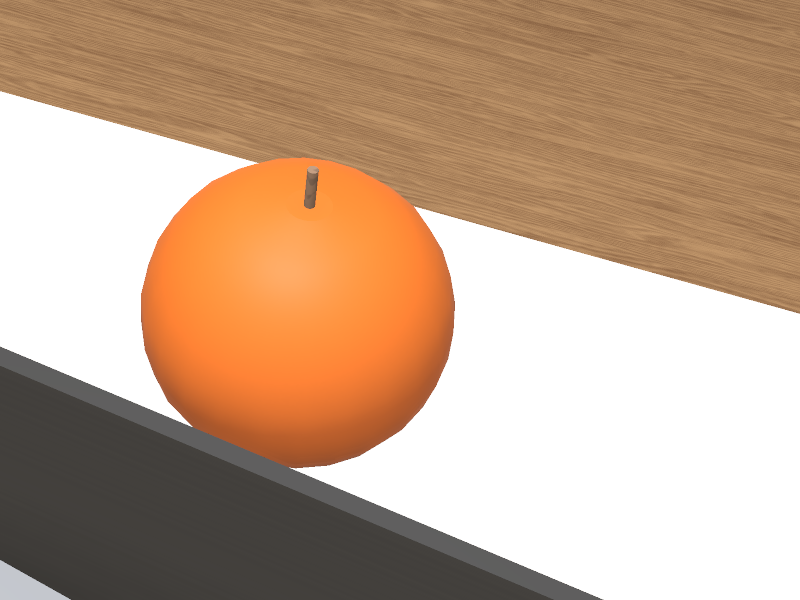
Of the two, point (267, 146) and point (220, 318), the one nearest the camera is point (220, 318).
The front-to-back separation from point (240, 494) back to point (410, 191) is 118 cm.
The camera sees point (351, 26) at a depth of 165 cm.
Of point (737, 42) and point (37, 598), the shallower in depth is point (37, 598).
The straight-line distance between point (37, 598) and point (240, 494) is 6 cm.
